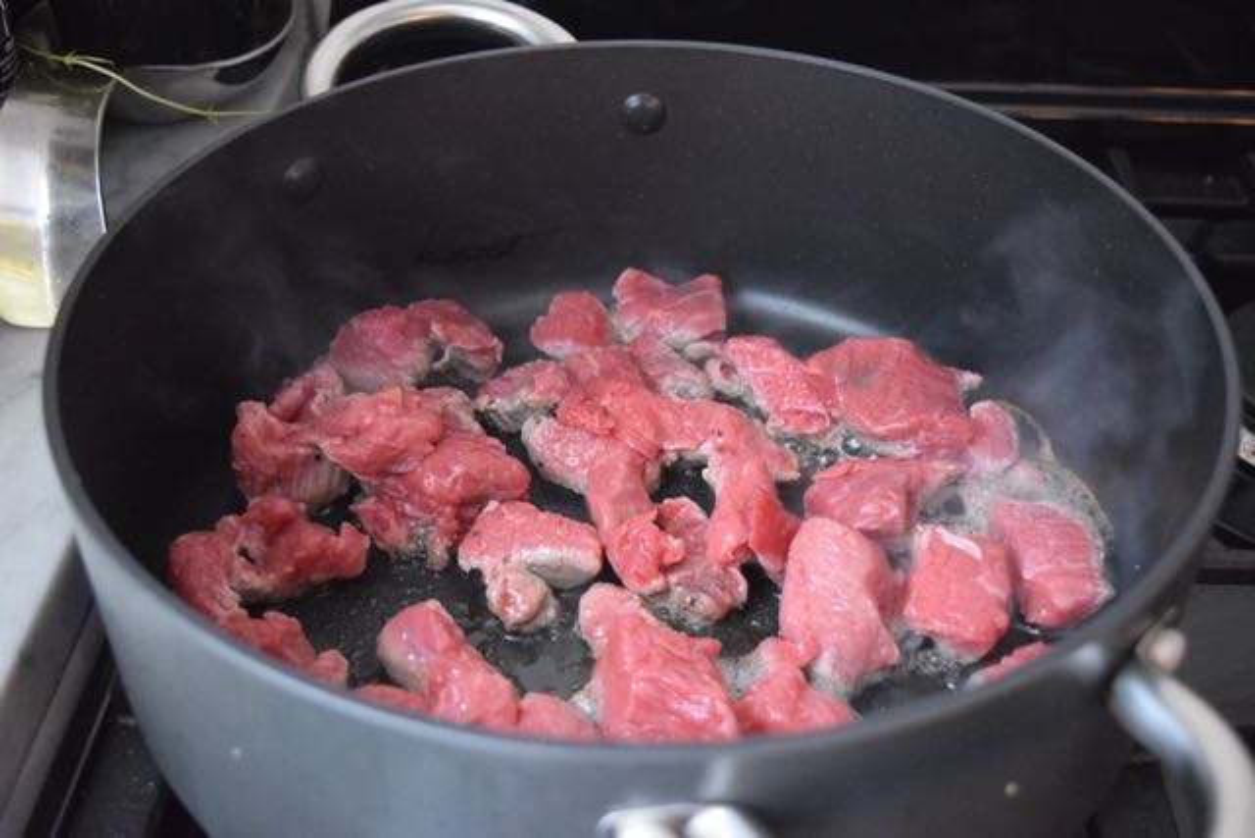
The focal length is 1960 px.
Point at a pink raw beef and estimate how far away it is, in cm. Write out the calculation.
Position in the image: (261, 558)
Edge pixels: (169, 574), (365, 540)
Size in the image = sqrt((365 - 169)^2 + (574 - 540)^2) = 199 px
Physical size: about 5.5 cm
Distance from the camera = focal length * physical size / size in the image = 1960 * 5.5 / 199 = 54.2 cm
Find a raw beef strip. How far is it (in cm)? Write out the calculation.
Position in the image: (695, 444)
Edge pixels: (569, 397), (789, 538)
Size in the image = sqrt((789 - 569)^2 + (538 - 397)^2) = 261 px
Physical size: about 7.8 cm
Distance from the camera = focal length * physical size / size in the image = 1960 * 7.8 / 261 = 58.6 cm
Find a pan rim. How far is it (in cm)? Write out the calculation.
Position in the image: (877, 727)
Edge pixels: (53, 452), (1210, 521)
Size in the image = sqrt((1210 - 53)^2 + (521 - 452)^2) = 1159 px
Physical size: about 25.3 cm
Distance from the camera = focal length * physical size / size in the image = 1960 * 25.3 / 1159 = 42.8 cm
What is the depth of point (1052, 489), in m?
0.588
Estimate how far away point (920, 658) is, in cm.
54.4
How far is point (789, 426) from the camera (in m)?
0.601
